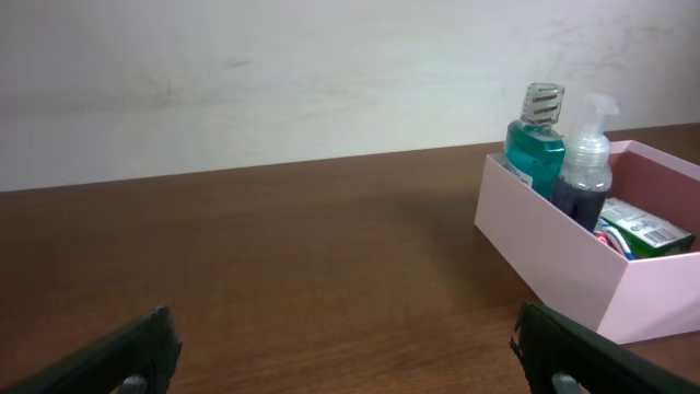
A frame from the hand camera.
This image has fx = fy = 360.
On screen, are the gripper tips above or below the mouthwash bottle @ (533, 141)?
In the picture, the gripper tips are below the mouthwash bottle @ (533, 141).
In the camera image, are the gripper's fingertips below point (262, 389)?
No.
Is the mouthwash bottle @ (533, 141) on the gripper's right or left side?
right
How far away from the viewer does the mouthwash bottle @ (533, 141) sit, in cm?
The mouthwash bottle @ (533, 141) sits about 33.2cm away.
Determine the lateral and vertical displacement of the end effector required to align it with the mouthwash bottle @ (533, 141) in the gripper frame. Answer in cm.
You'd move 17.1cm right and 2.7cm down.
